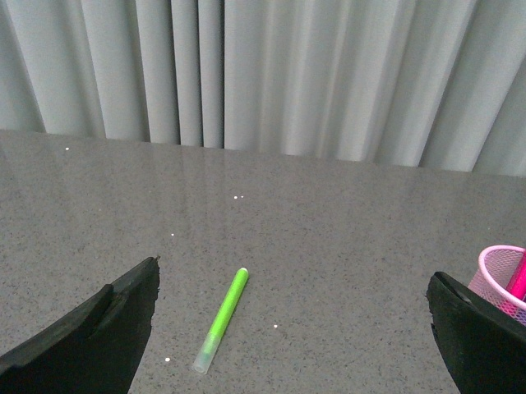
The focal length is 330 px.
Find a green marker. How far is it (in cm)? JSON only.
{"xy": [203, 360], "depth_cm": 31.5}
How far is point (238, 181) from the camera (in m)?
0.614
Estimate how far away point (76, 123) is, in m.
0.753
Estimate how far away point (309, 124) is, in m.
0.685
